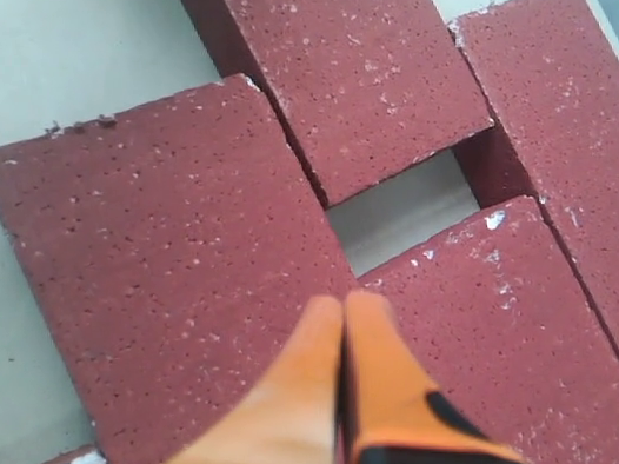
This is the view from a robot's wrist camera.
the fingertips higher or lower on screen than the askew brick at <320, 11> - Lower
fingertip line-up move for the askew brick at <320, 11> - Left by 1.2 cm, up by 5.1 cm
